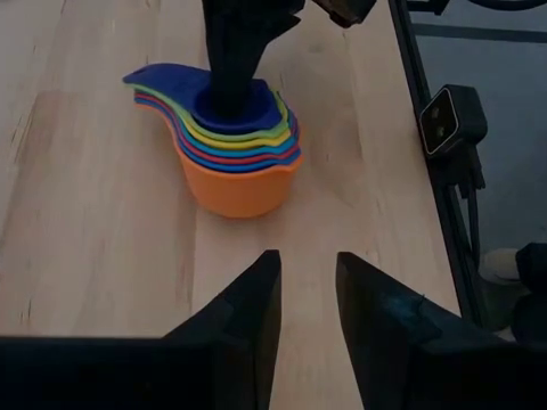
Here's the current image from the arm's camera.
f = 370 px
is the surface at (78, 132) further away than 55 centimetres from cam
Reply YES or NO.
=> NO
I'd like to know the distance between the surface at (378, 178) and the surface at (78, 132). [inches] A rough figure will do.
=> around 10 inches
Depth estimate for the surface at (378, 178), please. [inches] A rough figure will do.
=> around 12 inches
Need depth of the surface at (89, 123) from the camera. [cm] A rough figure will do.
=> around 31 centimetres
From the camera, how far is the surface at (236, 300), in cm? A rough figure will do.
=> around 7 centimetres
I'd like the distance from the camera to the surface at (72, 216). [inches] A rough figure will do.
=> around 11 inches
